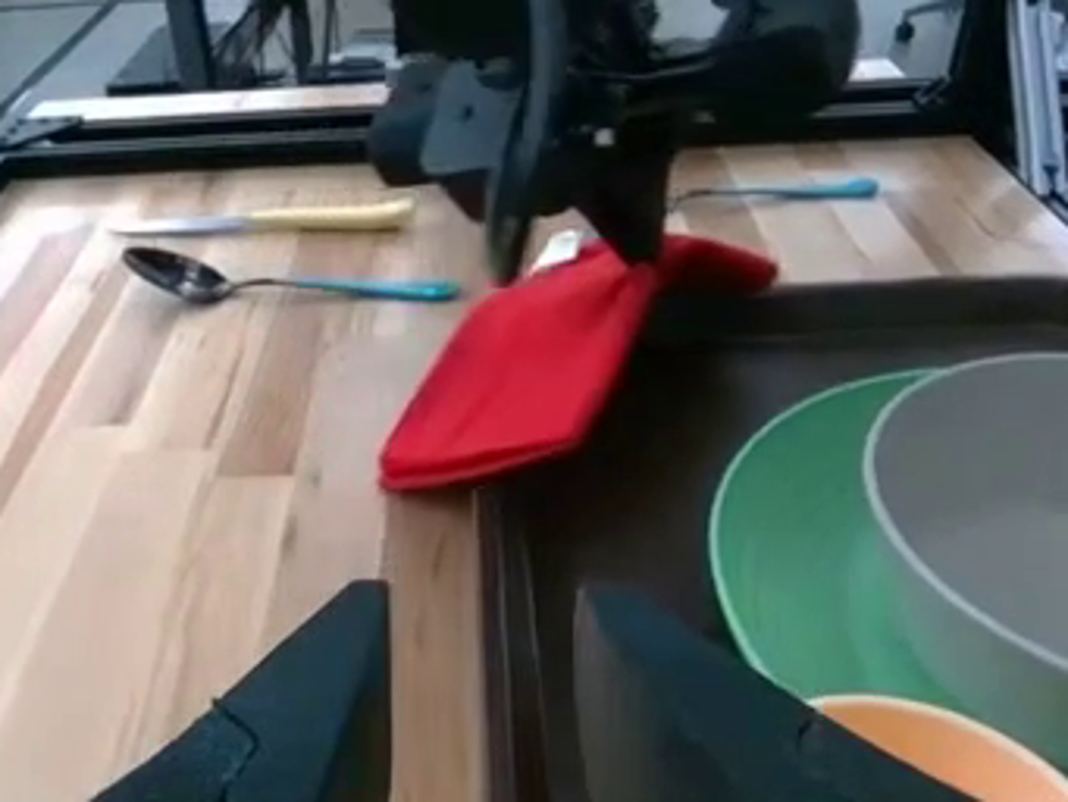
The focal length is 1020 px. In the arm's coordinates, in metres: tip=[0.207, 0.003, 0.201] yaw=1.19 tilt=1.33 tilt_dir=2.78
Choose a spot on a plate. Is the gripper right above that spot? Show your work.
Plate: pixel (797, 559)
Spot straight below the gripper: below the picture
Gap right in the picture: about 0.126 m
Gap up in the picture: about 0.222 m
Picture right, in the arm's axes = (cos(yaw), sin(yaw)) = (cos(1.19), sin(1.19)) = (0.372, 0.928)
Picture up, in the arm's axes = (-sin(yaw), cos(yaw)) = (-0.928, 0.372)
Move = gap right * picture right + gap up * picture up = 0.126 * (0.372, 0.928) + 0.222 * (-0.928, 0.372) = (-0.159, 0.200) m
Target = tip + move = (0.207, 0.003) + (-0.159, 0.200) = (0.048, 0.203) m
Distance to move = sqrt((-0.159)^2 + 0.200^2) = 0.256 m
Lined up (within 0.02 m)? 0.256 >= 0.02, so no
